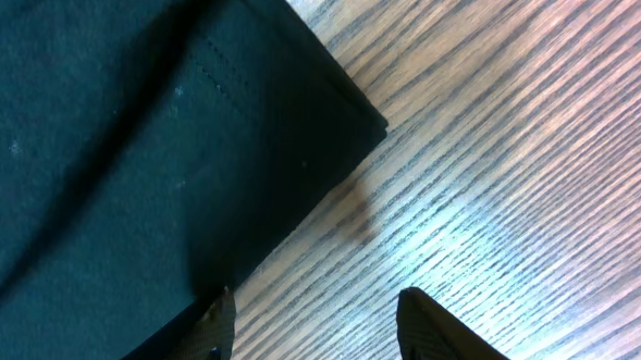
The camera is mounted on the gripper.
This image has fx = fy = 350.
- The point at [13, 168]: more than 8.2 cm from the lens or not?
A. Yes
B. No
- A. Yes
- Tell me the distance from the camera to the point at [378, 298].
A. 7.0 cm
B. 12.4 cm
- B. 12.4 cm
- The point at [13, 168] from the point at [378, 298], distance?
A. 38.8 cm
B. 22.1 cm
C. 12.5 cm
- C. 12.5 cm
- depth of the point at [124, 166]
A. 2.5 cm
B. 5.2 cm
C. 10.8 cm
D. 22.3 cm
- C. 10.8 cm
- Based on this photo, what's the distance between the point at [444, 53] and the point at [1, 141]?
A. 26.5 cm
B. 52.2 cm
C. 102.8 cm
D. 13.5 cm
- D. 13.5 cm
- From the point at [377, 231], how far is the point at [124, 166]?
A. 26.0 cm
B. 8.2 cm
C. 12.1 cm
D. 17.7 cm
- B. 8.2 cm
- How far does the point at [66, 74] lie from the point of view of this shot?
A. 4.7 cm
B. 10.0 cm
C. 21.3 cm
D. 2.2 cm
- B. 10.0 cm
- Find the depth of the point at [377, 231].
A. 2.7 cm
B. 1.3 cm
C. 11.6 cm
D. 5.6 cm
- C. 11.6 cm
